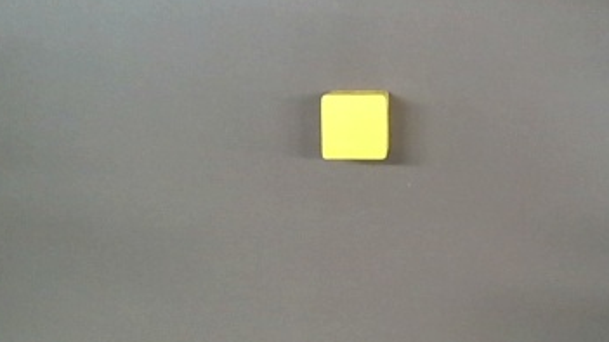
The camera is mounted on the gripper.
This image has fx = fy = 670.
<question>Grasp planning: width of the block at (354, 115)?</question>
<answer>About 2.0 in, judging by the image.</answer>
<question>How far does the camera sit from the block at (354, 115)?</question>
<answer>Maybe 19.9 in.</answer>
